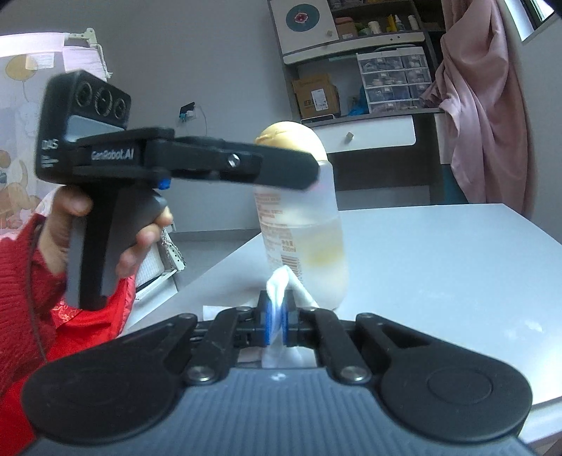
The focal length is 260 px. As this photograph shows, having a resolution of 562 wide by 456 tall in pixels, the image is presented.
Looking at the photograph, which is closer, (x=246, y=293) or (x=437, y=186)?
(x=246, y=293)

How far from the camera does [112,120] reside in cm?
16.1

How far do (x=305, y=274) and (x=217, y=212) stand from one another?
217.7 centimetres

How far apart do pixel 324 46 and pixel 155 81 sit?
1691mm

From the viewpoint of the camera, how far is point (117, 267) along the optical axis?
0.170 metres

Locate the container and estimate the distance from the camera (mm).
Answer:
[303, 224], 157 mm

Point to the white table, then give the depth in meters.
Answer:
(438, 266), 0.203 meters

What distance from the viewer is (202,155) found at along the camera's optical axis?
0.349ft

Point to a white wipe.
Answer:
(281, 280)

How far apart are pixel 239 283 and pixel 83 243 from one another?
0.487ft

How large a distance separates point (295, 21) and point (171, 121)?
1.447 m

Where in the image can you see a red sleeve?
(21, 286)

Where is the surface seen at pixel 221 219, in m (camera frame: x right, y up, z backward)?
(-0.510, 0.143, -2.268)

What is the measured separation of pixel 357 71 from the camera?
1337 mm

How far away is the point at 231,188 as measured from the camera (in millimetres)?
2111

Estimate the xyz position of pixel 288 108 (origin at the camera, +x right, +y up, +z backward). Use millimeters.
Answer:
(69, 912, -1705)

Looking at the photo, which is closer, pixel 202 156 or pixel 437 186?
pixel 202 156

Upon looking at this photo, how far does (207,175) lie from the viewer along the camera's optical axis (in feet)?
0.366

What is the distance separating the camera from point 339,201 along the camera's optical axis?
174.4 centimetres

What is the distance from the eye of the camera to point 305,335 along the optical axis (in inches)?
3.57
